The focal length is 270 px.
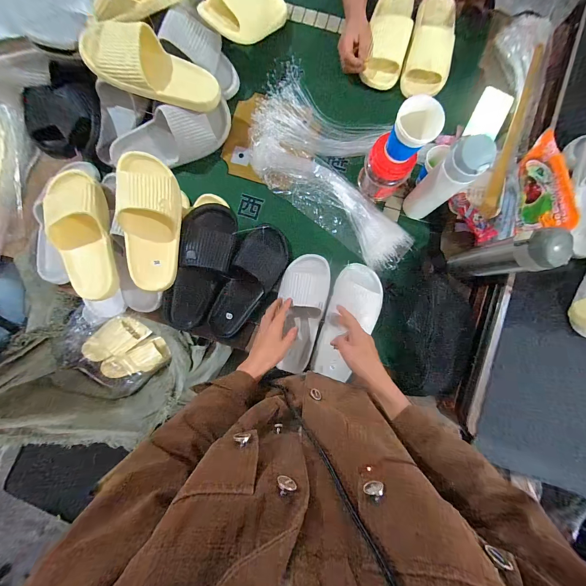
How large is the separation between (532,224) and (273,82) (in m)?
0.649

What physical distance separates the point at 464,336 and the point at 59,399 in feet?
3.749

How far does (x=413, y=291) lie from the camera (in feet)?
2.045

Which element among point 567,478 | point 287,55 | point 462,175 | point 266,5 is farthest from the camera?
point 567,478

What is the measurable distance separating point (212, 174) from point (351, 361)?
21.64 inches

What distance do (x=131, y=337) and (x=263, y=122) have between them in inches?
28.89

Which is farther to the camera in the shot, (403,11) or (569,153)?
(403,11)

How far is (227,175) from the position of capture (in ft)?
2.187

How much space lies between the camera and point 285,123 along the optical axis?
2.128 feet

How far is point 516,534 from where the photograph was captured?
250 mm

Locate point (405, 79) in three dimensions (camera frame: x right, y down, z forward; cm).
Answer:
(27.2, -51.7, 64.3)

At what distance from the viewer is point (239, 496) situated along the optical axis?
0.198m

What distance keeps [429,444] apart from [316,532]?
0.214m

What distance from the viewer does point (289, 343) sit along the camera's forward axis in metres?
0.488

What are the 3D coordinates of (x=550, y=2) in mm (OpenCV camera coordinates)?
(1401, -1581, 1444)

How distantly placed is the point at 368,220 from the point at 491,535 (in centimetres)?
53.3

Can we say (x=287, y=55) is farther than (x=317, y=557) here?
Yes

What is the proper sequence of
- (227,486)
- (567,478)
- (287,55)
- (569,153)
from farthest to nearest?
(567,478) → (287,55) → (569,153) → (227,486)

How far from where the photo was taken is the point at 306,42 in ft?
2.205

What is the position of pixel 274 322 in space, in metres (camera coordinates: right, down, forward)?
(-0.034, 0.055, 0.505)

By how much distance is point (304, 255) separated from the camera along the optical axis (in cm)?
62.5

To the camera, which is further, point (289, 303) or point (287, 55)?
point (287, 55)

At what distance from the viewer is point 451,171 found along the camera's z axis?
0.446 metres
